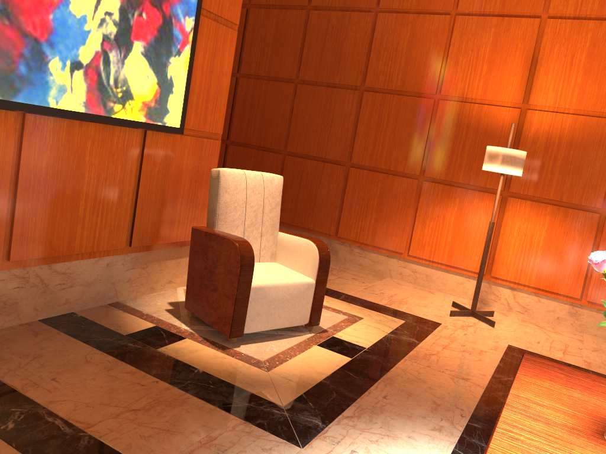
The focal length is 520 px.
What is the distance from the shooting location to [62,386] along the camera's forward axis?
2.27 meters

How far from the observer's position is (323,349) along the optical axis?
125 inches

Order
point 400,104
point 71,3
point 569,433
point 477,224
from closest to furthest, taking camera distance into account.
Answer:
point 569,433
point 71,3
point 477,224
point 400,104

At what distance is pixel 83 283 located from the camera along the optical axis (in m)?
3.12

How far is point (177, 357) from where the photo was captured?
274 centimetres

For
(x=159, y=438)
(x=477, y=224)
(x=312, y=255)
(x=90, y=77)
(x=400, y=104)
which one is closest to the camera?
(x=159, y=438)

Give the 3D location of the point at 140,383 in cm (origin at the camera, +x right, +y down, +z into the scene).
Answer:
(-75, 81, 241)

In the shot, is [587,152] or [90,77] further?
[587,152]

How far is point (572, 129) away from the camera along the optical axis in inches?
179

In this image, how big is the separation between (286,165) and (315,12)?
5.55 feet

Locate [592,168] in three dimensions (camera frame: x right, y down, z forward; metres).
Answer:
(2.47, -0.32, 4.47)

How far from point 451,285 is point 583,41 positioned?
8.09 ft

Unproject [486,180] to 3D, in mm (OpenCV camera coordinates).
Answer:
(1713, -237, 4887)

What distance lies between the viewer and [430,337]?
374 cm

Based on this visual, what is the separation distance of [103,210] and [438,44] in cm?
355

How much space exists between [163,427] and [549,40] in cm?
439

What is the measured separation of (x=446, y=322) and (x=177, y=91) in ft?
8.82

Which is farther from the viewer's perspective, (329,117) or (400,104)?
(329,117)

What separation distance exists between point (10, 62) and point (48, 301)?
4.32ft

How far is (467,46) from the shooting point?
494cm

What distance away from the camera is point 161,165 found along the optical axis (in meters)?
3.43

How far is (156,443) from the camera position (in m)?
1.98

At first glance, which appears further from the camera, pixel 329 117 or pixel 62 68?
pixel 329 117
